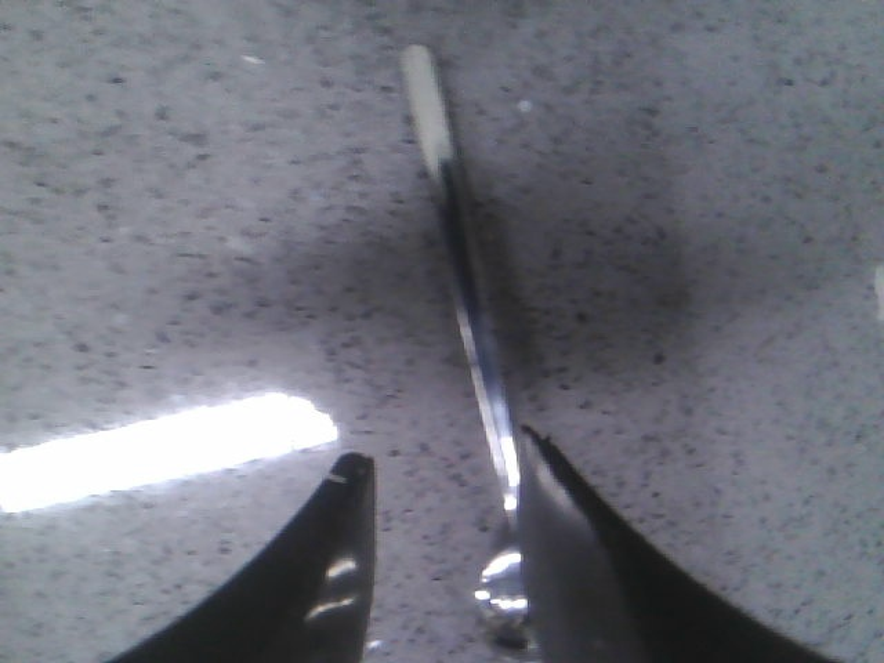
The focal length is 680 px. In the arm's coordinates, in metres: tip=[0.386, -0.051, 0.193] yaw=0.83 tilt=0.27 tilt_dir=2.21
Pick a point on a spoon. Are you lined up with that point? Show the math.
Spoon: pixel (502, 600)
Where the gripper would land: (437, 402)
Error right in the picture ≈ 0.018 m
Error up in the picture ≈ -0.061 m
Picture right, in the arm's axes = (cos(yaw), sin(yaw)) = (cos(0.83), sin(0.83)) = (0.675, 0.738)
Picture up, in the arm's axes = (-sin(yaw), cos(yaw)) = (-0.738, 0.675)
Move = error right × picture right + error up × picture up = 0.018 × (0.675, 0.738) + (-0.061) × (-0.738, 0.675) = (0.057, -0.028) m
New position = tip + move = (0.386, -0.051) + (0.057, -0.028) = (0.443, -0.079) m
Length of the move = √(0.057² + (-0.028)²) = 0.064 m
Lined up (within 0.02 m)? 0.064 ≥ 0.02, so no
